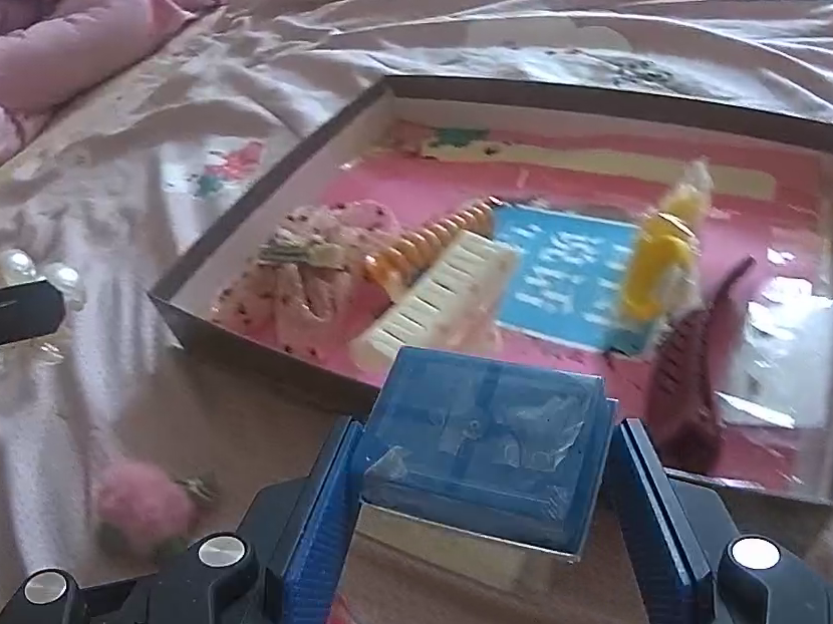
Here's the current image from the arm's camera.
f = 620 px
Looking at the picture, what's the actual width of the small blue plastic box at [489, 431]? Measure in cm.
4.1 centimetres
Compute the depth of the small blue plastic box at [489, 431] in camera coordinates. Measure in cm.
10.1 centimetres
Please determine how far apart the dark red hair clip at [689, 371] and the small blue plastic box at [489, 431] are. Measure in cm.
12.4 centimetres
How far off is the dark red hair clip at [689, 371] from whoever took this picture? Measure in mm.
203 millimetres
